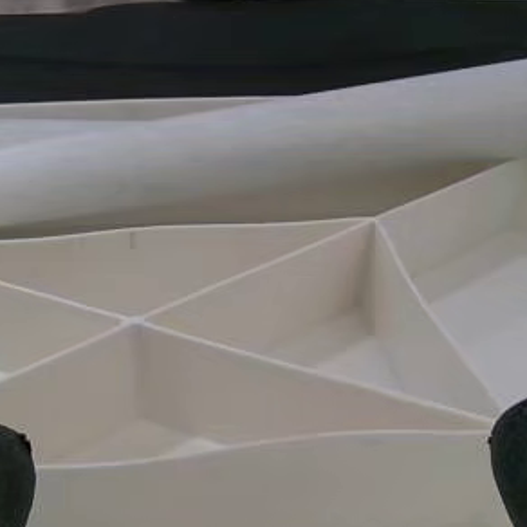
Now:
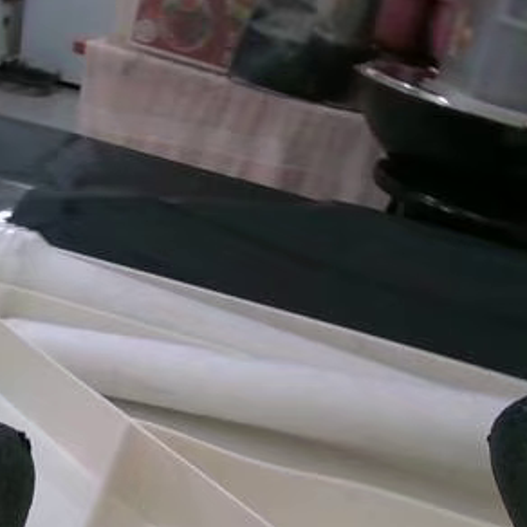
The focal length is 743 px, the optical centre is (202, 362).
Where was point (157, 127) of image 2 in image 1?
out of view
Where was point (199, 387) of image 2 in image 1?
out of view
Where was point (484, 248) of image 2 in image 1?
[272, 9]
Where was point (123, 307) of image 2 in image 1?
out of view
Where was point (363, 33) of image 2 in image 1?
out of view
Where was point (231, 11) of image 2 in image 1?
out of view
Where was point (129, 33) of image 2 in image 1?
out of view
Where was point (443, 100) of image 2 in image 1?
out of view
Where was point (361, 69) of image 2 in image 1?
out of view
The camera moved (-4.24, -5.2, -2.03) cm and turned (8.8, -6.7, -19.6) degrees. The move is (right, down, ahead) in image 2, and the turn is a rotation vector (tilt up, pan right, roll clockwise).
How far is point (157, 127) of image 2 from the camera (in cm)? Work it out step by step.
Same point in image 1: out of view, so can't triangulate
Depth ≈ 119.9 cm
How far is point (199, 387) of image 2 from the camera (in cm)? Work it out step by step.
Same point in image 1: out of view, so can't triangulate
Depth ≈ 31.2 cm
